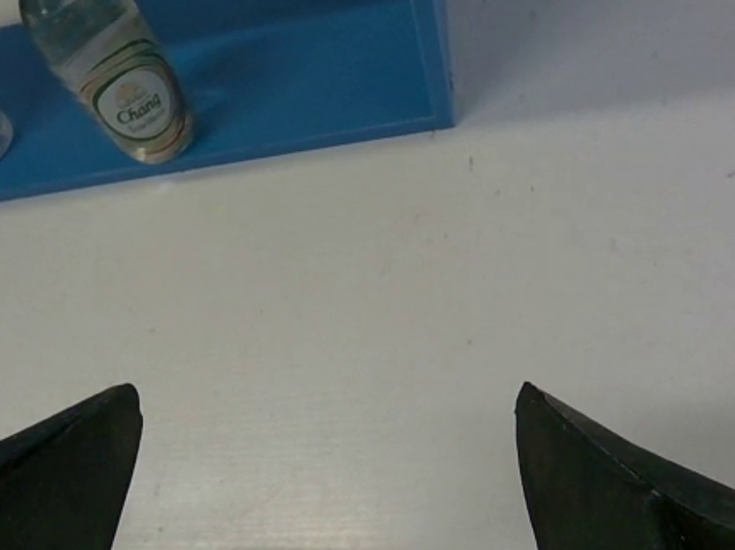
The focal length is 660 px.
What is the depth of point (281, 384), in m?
0.377
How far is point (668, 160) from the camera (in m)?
0.375
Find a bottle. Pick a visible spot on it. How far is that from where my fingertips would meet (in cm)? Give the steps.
Where the fingertips would meet: pixel (324, 405), depth ≈ 14.9 cm
Bottle: pixel (86, 24), depth ≈ 37.1 cm
Ahead = object depth − fingertip depth = 37.1 − 14.9 = 22.2 cm
Right of the fingertips ≈ -14.3 cm
Down from the fingertips ≈ -18.7 cm
Total distance = √(ahead² + right² + down²) = √(22.2² + (-14.3)² + (-18.7)²) = 32.4 cm
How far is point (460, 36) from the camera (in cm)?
45.9
